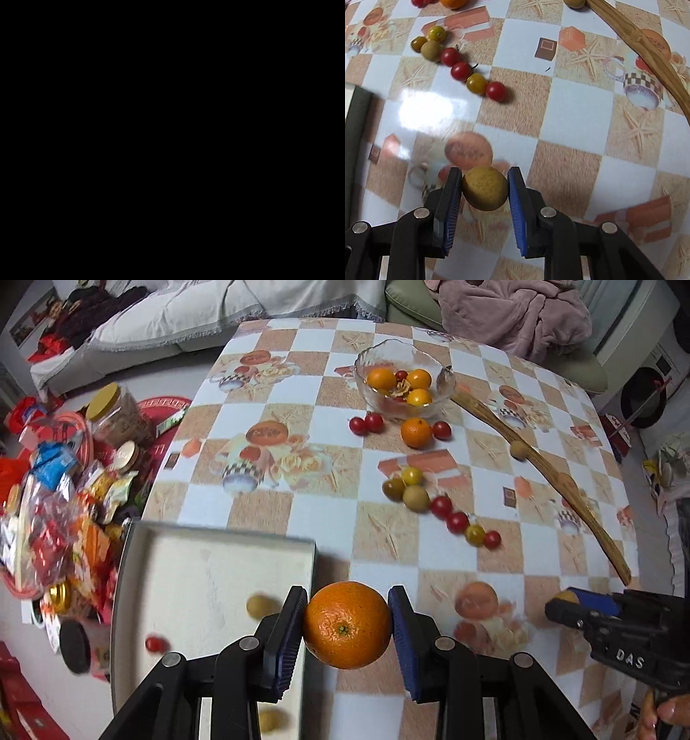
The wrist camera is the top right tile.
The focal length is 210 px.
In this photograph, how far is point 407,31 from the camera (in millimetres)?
233

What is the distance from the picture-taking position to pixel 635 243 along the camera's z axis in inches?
6.95

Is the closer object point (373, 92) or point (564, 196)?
point (564, 196)

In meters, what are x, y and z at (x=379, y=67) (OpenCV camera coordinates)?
(-0.195, -0.103, 0.236)

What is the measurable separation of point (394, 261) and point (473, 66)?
0.205m

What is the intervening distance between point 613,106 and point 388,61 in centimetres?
29.2

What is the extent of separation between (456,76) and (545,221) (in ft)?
0.568

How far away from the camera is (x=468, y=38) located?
0.218 m

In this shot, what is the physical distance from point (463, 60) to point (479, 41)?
0.097 feet

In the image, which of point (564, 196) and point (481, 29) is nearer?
point (564, 196)

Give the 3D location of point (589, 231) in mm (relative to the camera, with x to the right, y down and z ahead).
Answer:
(31, 38, 77)

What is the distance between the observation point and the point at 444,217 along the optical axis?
0.074 m

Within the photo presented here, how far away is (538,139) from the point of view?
0.200 meters

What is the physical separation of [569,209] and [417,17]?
12.21 inches

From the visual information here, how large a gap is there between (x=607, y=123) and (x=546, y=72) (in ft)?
0.266

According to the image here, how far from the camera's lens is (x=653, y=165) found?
181mm

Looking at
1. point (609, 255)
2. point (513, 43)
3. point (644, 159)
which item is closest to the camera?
point (609, 255)

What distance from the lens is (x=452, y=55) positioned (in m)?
0.199

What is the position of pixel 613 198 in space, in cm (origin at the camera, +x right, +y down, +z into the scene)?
(9.7, 5.9, 18.5)

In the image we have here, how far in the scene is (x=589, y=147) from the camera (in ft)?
0.633

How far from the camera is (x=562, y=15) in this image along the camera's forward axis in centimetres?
20.4

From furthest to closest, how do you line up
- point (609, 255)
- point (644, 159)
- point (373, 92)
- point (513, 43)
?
1. point (373, 92)
2. point (513, 43)
3. point (644, 159)
4. point (609, 255)
